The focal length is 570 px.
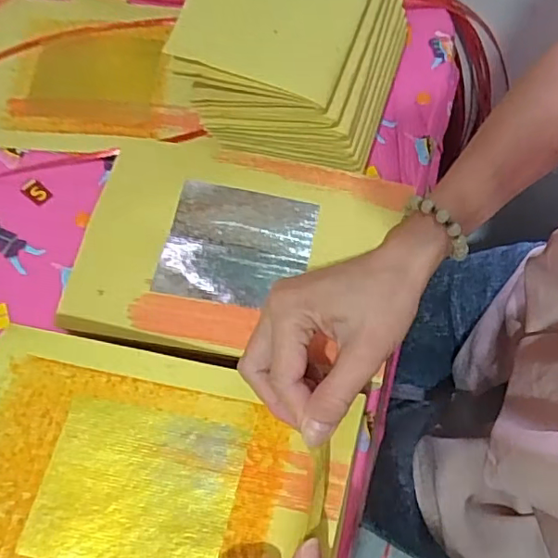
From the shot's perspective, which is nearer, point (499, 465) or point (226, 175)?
point (499, 465)

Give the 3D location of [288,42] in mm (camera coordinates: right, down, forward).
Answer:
(10, -165, 405)

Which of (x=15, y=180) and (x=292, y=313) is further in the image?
(x=15, y=180)

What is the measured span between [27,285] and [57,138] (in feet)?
0.435

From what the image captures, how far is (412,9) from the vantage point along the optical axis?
0.539 meters

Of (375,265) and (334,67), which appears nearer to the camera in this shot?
(375,265)

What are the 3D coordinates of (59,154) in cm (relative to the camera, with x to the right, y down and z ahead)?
(-17.9, -10.5, 52.6)

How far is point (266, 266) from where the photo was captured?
1.397 feet

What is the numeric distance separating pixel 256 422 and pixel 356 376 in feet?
0.269

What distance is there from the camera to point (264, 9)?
0.402 metres

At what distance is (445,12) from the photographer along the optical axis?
1.753ft

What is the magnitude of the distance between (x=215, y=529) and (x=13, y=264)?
28.5cm

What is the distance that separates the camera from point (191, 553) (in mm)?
327

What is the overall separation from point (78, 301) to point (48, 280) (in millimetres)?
71

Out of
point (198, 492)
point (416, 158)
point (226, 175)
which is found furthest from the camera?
point (416, 158)

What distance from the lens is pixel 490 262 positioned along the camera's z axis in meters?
0.585

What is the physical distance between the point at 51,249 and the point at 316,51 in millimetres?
265

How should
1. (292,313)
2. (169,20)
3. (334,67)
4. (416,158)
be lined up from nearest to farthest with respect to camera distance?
(292,313) → (334,67) → (416,158) → (169,20)

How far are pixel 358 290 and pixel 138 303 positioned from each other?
0.183 m

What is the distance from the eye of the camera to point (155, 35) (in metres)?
0.560

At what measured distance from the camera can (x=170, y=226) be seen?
1.469 ft

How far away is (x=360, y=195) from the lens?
0.427m

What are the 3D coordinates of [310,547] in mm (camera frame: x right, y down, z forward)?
(17, 136, 287)
